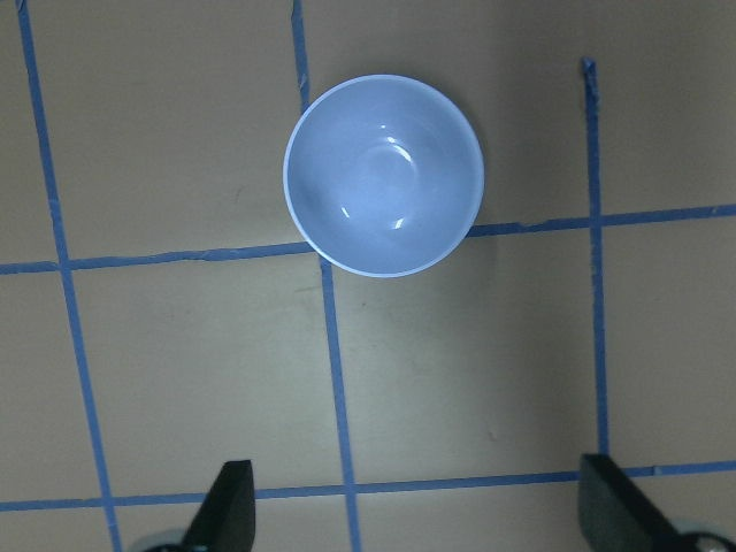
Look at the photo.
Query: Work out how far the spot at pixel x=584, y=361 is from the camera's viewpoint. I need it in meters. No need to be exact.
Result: Estimated at 0.48m.
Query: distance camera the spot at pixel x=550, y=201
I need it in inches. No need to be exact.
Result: Maybe 18in.
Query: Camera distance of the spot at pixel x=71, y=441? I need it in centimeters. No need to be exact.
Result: Depth: 51cm.
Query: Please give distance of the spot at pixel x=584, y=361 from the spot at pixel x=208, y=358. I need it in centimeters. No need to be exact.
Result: About 34cm, straight-line.
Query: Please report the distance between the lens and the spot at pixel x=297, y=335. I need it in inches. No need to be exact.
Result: The camera is 19in from the spot at pixel x=297, y=335.
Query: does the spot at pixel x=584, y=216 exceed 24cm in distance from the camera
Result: Yes.
